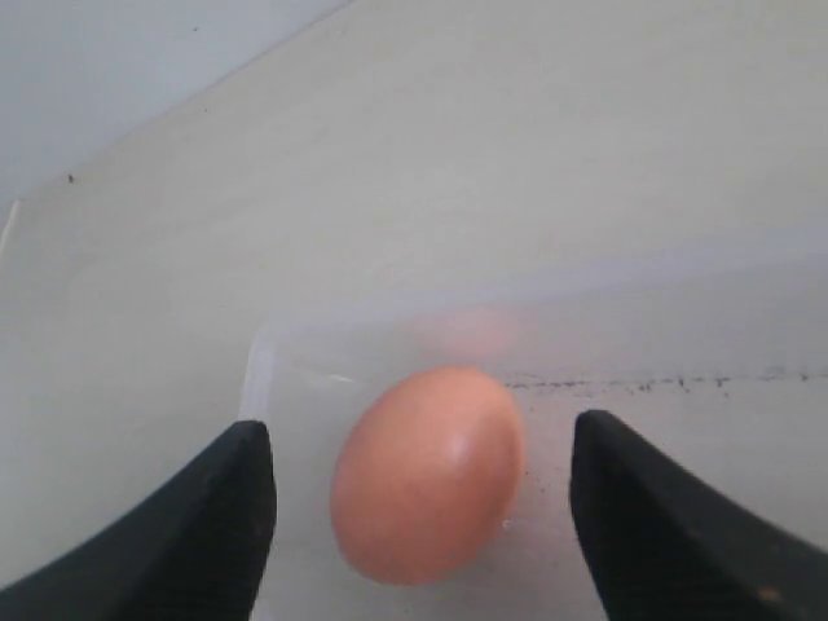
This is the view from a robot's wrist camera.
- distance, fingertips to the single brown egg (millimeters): 26
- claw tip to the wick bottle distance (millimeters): Not in the image.
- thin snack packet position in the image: Not visible.
